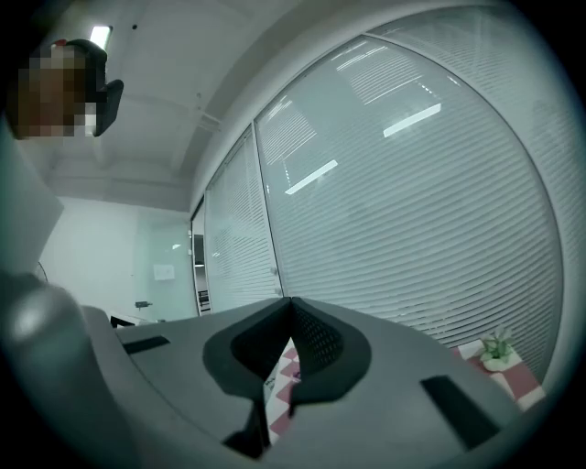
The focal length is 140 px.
Question: The spot at pixel (273, 109) closer than 1.8 m to the lens? True or false?
Answer: true

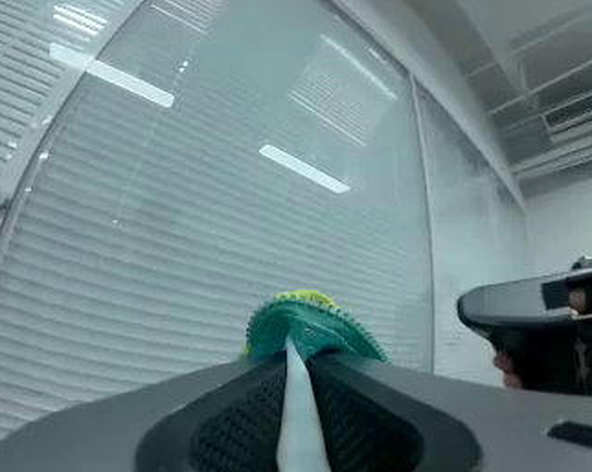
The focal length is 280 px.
Question: The spot at pixel (41, 287) closer than 0.2 m to the lens? True or false?
Answer: false

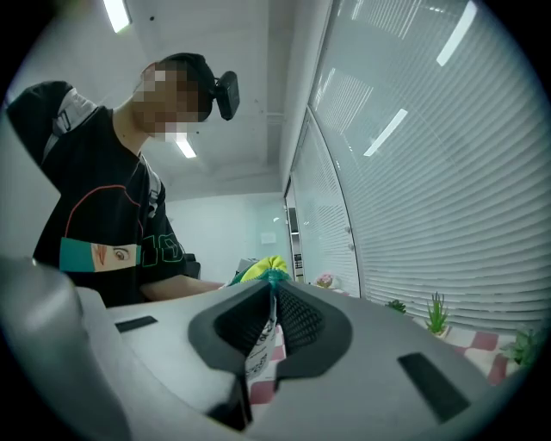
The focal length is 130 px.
Question: The spot at pixel (227, 229) closer than 4 m to the lens? True or false?
Answer: true

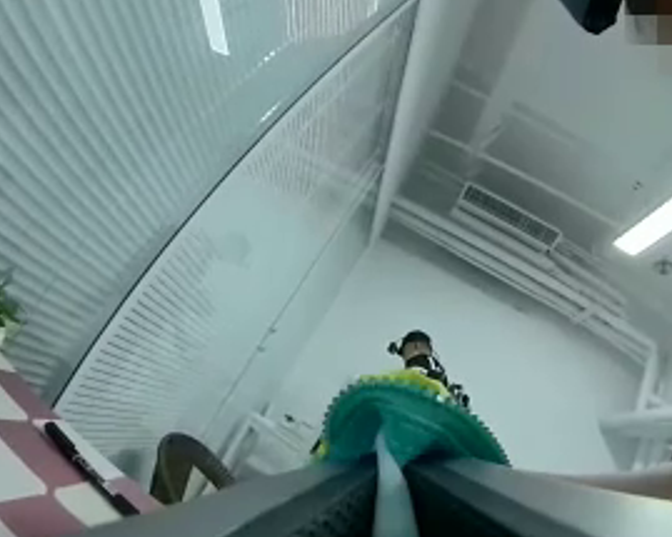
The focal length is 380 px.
Question: The spot at pixel (483, 31) closer than 1 m to the lens? True or false?
Answer: false

